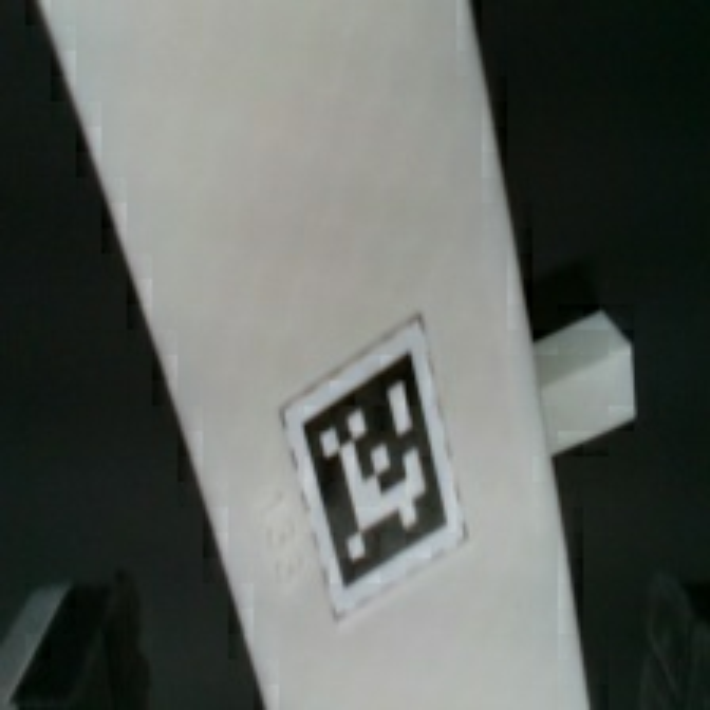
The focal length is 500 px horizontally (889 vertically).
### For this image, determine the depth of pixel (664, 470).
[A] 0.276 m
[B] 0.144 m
A

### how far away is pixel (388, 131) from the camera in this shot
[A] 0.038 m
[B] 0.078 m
B

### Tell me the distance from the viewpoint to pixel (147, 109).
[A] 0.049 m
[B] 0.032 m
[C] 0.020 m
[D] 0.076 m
D

